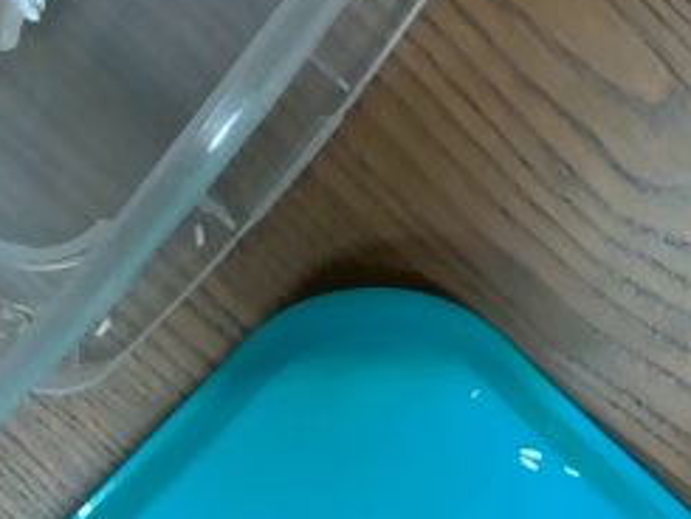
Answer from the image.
Depth of the spot at pixel column 655, row 277 from the viewer?
1) 0.792m
2) 0.442m
3) 0.246m
=> 3) 0.246m
Estimate how far from the lens the spot at pixel column 590, row 269 is.
1) 0.368m
2) 0.248m
=> 2) 0.248m
Not the pixel distance, the real one: how far is the spot at pixel column 478, row 401 from the spot at pixel column 655, row 277?
1) 0.042m
2) 0.060m
=> 2) 0.060m
What depth does the camera see the spot at pixel column 492, row 328 at?
1) 0.253m
2) 0.473m
=> 1) 0.253m
